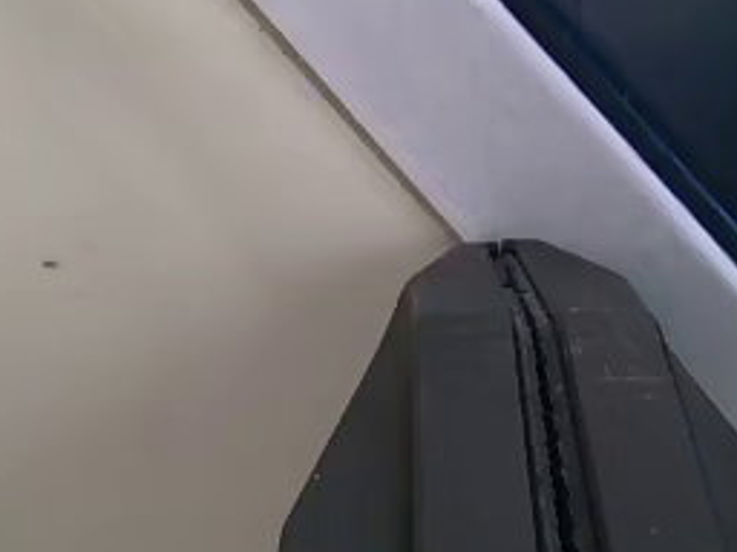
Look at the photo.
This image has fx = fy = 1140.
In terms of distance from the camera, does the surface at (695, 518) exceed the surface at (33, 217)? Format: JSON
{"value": false}
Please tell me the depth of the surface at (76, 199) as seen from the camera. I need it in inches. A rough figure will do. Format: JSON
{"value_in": 4}
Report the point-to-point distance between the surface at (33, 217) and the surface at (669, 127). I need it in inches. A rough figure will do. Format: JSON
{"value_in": 2}
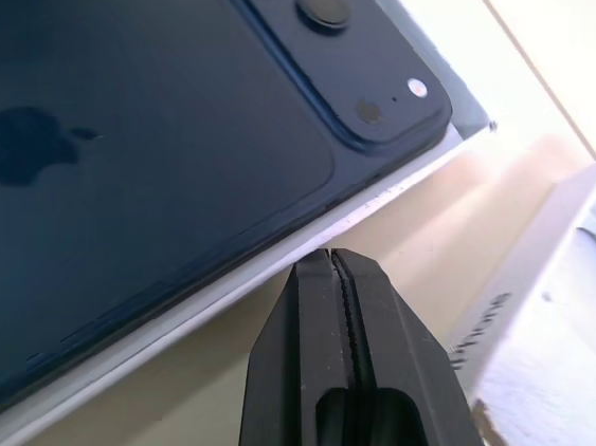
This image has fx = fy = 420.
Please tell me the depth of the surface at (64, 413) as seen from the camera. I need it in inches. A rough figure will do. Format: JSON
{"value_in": 3}
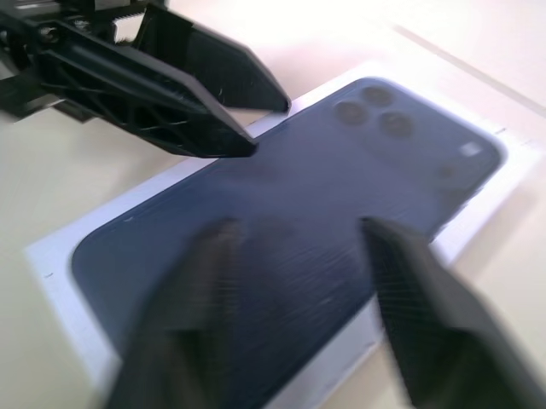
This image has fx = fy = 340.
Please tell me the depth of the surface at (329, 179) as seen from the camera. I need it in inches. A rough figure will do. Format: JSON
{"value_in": 5}
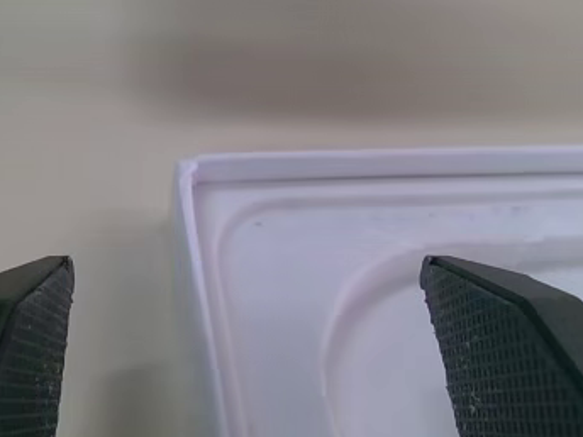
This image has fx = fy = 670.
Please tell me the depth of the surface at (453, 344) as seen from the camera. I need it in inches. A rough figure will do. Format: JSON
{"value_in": 4}
